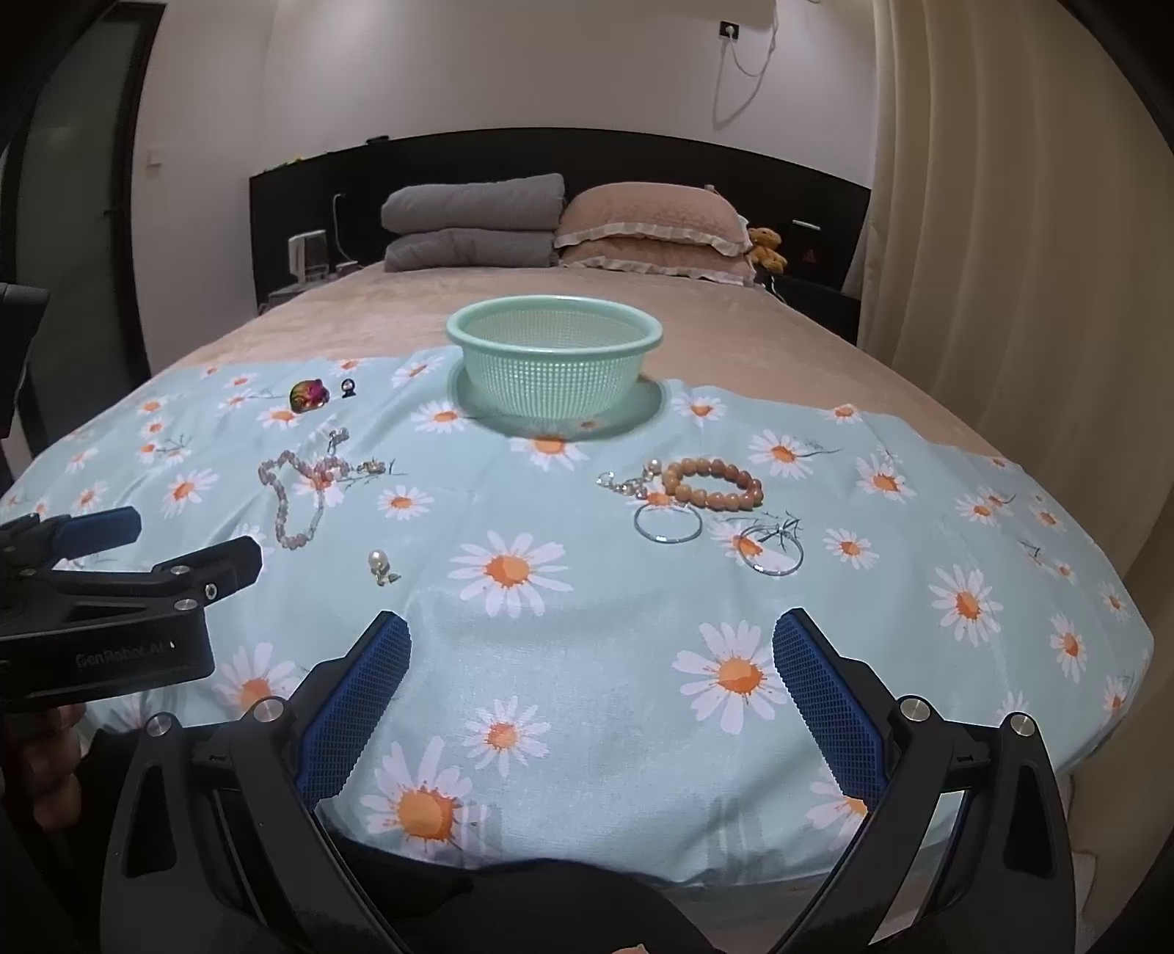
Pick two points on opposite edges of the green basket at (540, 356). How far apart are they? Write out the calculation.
Physical size ≈ 15.1 cm
Edge pixels: (464, 357), (642, 357)
Size in the image = 642 − 464 = 178 px
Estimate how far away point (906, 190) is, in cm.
102.8
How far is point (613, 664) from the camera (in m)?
0.198
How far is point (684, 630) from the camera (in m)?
0.216
